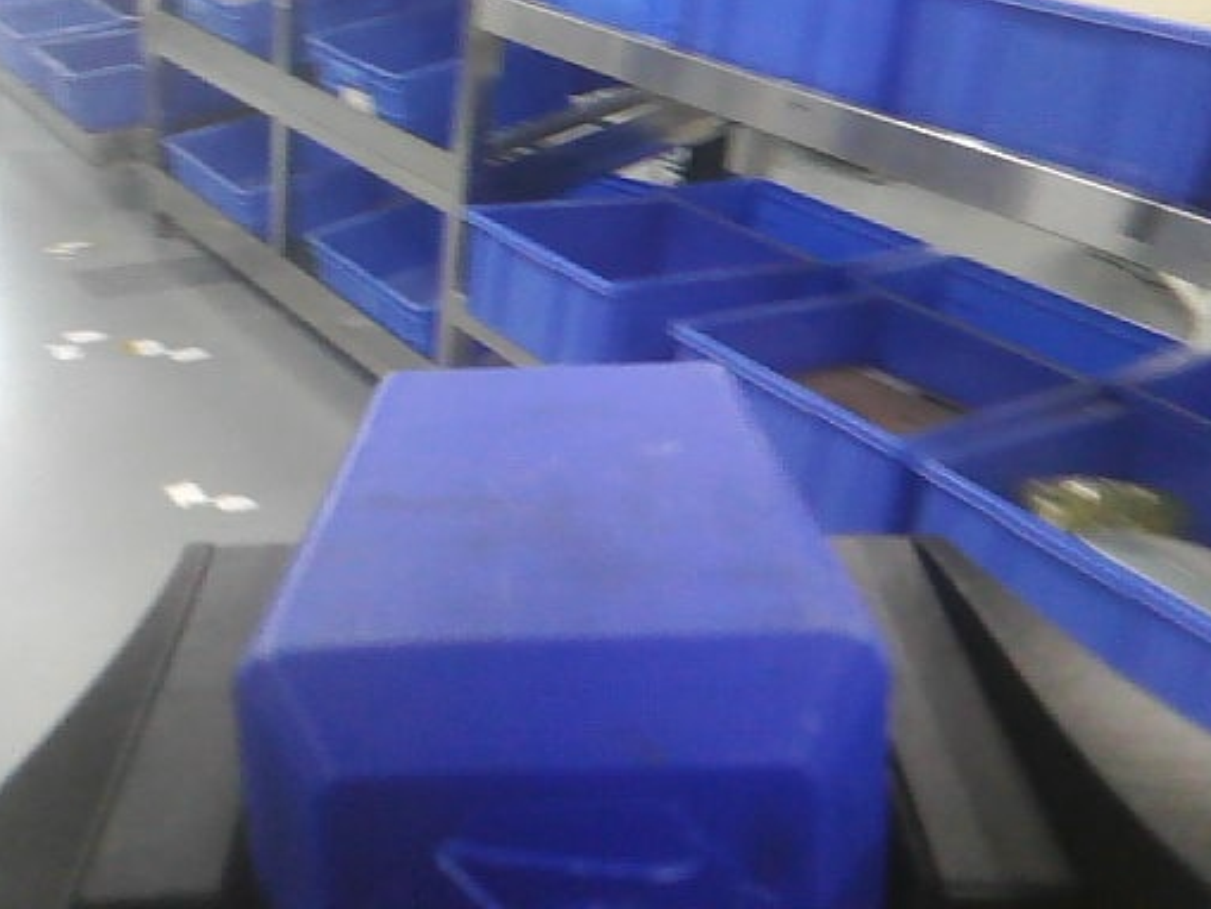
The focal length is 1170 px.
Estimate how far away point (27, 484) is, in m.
1.873
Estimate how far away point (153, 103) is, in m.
2.736
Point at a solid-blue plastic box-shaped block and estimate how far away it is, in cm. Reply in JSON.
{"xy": [567, 665], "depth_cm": 7.5}
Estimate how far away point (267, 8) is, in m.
2.403
